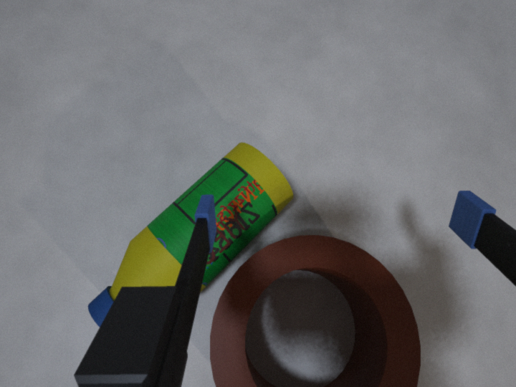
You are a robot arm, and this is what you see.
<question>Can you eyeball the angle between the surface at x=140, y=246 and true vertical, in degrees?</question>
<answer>57</answer>
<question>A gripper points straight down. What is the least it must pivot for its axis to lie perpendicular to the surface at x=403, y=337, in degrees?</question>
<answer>0</answer>
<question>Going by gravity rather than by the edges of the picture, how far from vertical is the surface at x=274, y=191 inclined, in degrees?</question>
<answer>51</answer>
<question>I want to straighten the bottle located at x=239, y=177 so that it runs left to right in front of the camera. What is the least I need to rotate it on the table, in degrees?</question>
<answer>46</answer>
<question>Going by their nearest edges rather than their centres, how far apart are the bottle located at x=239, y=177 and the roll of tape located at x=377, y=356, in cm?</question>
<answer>0.6</answer>
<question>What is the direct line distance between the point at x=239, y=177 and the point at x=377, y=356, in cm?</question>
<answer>12.7</answer>
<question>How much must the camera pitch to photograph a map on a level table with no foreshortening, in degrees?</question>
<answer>16</answer>
